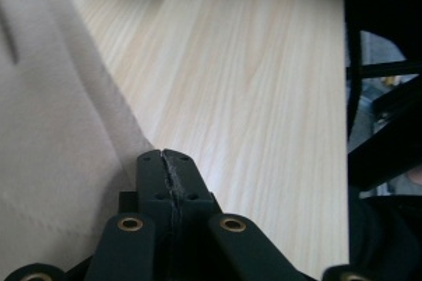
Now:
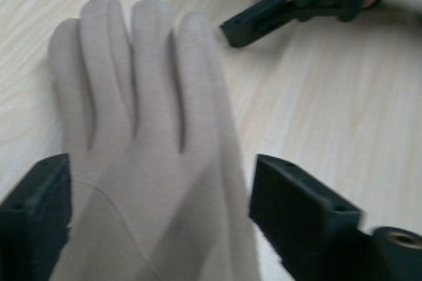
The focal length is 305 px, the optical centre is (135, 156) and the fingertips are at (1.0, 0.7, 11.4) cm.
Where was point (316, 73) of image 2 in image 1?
[206, 18]
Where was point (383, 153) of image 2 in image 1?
[279, 110]
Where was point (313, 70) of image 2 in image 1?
[203, 15]
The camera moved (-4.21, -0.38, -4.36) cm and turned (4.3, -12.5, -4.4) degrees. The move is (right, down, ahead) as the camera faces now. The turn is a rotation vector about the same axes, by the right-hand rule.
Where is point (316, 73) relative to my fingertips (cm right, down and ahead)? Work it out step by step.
Match in image 1: (206, 18)
Lens distortion: small
With the camera's turn undone = (206, 18) rotated by (-4.3, 12.5, 4.4) degrees = (288, 43)
Parallax in y = 43 − 73 = -30 px
Pixels from centre = 43 − 156 = -113 px
Depth = (focal length × move down − pixels from centre × move ahead) / parallax = (305 × (-0.38) − (-113) × (-4.36)) / (-30) = (-115.9 − 492.68) / (-30) = -608.58 / (-30) = 20.3 cm
Right of the camera ≈ 12.2 cm
Down from the camera ≈ -5.6 cm
Offset = (right, down, depth) − fingertips = (12.2, -5.6, 20.3) − (1.0, 0.7, 11.4) = (11.2, -6.3, 8.9) cm
Is that point where the fingertips would close? no
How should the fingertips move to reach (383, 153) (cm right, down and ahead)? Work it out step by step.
Match in image 1: (279, 110)
Lens distortion: small, but there's too little parallax to triangulate reliably
Depth by eye ≈ 18.8 cm
Right of the camera ≈ 15.5 cm
Down from the camera ≈ -0.2 cm
Offset = (right, down, depth) − fingertips = (15.5, -0.2, 18.8) − (1.0, 0.7, 11.4) = (14.5, -0.9, 7.4) cm
Is that point where the fingertips would close? no
